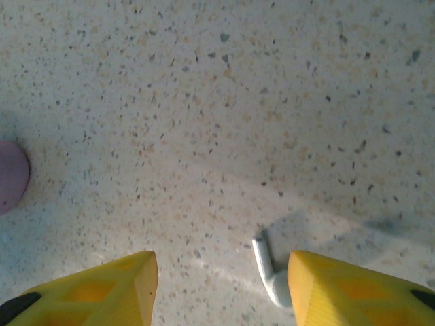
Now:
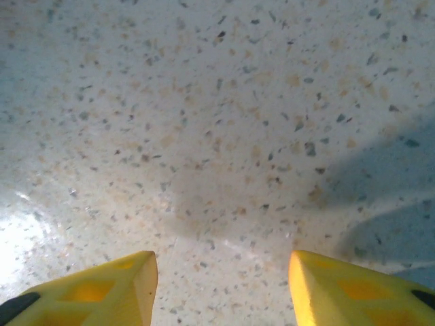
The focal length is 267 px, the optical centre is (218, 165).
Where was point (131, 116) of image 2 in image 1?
[105, 242]
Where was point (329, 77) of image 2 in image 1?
[194, 214]
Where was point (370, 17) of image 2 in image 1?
[202, 182]
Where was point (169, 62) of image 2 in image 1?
[118, 212]
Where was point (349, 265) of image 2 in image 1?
on the gripper
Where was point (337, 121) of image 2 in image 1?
[205, 237]
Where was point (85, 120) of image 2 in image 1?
[83, 246]
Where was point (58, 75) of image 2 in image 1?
[67, 222]
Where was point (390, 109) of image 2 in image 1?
[229, 228]
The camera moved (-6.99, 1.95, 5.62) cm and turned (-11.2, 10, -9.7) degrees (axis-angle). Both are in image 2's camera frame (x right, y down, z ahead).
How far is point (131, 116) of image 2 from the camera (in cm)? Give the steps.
In image 1: (105, 242)
Lens distortion: small
With the camera's turn undone = (105, 242) rotated by (11.2, -10, 9.7) degrees = (42, 167)
Parallax in x = 42 - 131 = -89 px
Pixels from centre = 42 - 218 = -176 px
Depth = (focal length × move right - pixels from centre × move ahead) / parallax = (267 × (-6.99) - (-176) × 5.62) / (-89) = (-1866.33 - (-989.12)) / (-89) = -877.21 / (-89) = 9.9 cm
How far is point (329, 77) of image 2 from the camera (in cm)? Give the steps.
In image 1: (194, 214)
Lens distortion: small
With the camera's turn undone = (194, 214) rotated by (11.2, -10, 9.7) degrees = (143, 153)
Parallax in x = 143 - 329 = -186 px
Pixels from centre = 143 - 218 = -75 px
Depth = (focal length × move right - pixels from centre × move ahead) / parallax = (267 × (-6.99) - (-75) × 5.62) / (-186) = (-1866.33 - (-421.5)) / (-186) = -1444.83 / (-186) = 7.8 cm
